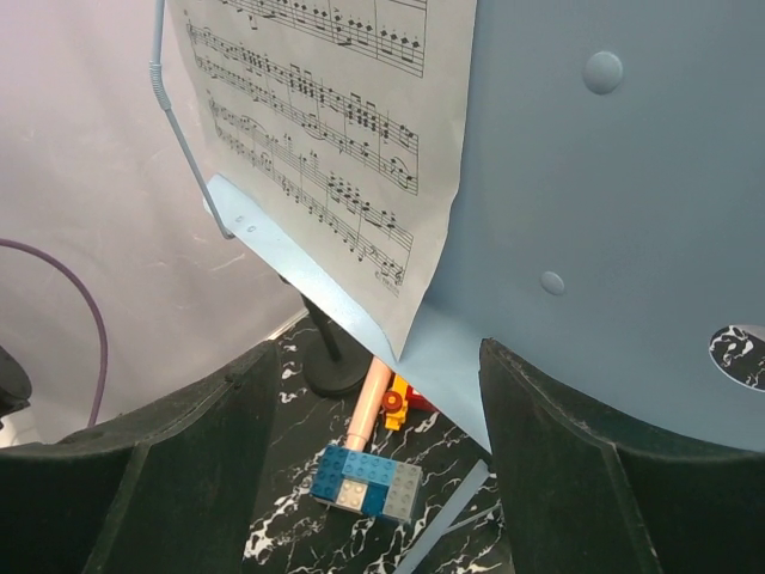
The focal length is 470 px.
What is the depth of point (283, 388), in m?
0.725
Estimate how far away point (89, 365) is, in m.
0.656
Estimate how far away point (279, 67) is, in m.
0.196
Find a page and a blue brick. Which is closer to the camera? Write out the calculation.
Page: at (332, 101), depth ~ 17.7 cm
Blue brick: at (371, 469), depth ~ 58.0 cm
Comparison: 17.7 < 58.0
Closer: page
